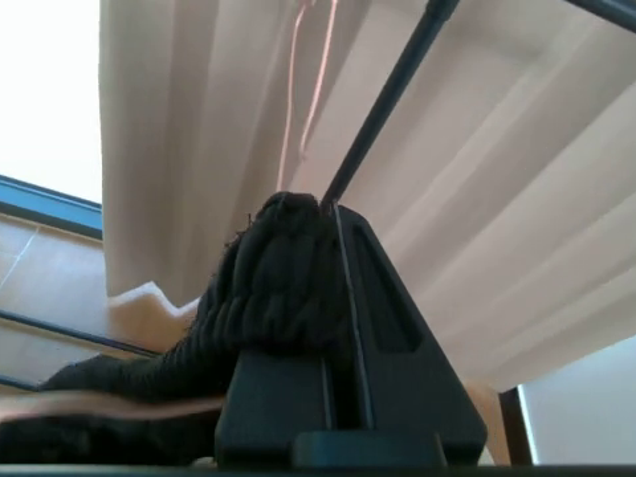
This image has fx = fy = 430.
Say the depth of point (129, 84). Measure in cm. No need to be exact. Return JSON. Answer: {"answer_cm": 77}
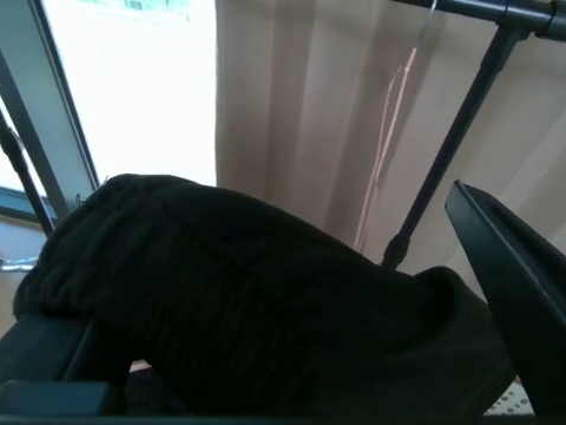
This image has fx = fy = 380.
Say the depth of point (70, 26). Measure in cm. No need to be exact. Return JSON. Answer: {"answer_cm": 103}
